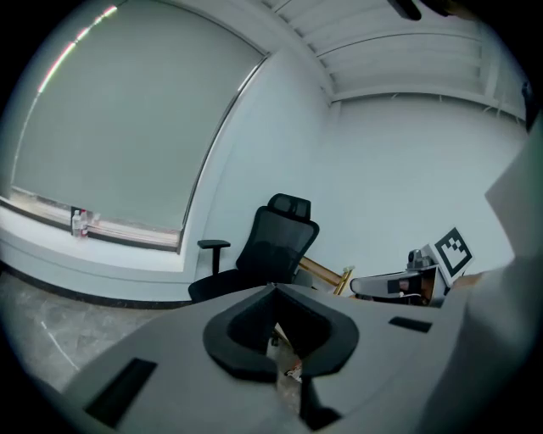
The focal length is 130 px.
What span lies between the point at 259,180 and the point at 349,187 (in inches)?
33.59

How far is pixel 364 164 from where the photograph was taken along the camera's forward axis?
3.367ft

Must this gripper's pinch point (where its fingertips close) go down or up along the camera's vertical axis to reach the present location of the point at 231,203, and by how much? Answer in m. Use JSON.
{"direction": "up", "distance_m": 0.156}

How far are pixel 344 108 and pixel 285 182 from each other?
141.2 cm

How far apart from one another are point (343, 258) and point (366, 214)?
1.431ft

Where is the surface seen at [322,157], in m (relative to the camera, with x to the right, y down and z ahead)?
(0.588, -0.726, 1.370)

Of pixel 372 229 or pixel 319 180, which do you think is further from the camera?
pixel 319 180

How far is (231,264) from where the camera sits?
38.11 inches

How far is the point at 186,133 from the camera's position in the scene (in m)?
0.665

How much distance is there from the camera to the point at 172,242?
89.6cm

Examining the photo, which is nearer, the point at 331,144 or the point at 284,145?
the point at 284,145

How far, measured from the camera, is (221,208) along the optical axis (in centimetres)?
82.4

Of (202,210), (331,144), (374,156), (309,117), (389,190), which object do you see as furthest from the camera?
(331,144)

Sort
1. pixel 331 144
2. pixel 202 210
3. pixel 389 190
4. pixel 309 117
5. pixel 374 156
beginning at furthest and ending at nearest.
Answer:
pixel 331 144, pixel 309 117, pixel 374 156, pixel 389 190, pixel 202 210

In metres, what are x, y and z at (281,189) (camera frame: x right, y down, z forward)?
(0.073, -0.259, 1.115)

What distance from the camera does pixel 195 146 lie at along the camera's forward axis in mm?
733

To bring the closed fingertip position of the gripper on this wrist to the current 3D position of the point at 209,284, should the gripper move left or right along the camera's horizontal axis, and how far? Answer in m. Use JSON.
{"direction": "left", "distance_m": 0.378}

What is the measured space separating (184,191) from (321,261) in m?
1.285

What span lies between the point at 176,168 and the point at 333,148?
1.531 meters

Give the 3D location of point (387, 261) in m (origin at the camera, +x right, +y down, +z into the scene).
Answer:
(0.885, 0.334, 0.768)

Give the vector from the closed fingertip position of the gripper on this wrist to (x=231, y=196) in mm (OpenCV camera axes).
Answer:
(-296, -208, 741)

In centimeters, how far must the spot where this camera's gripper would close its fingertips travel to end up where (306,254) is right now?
125.0

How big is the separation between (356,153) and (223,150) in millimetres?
1254

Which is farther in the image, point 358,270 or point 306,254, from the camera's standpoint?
point 306,254

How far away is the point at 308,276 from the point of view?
0.599m

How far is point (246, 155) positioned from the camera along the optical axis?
84.1cm

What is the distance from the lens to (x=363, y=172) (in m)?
1.025
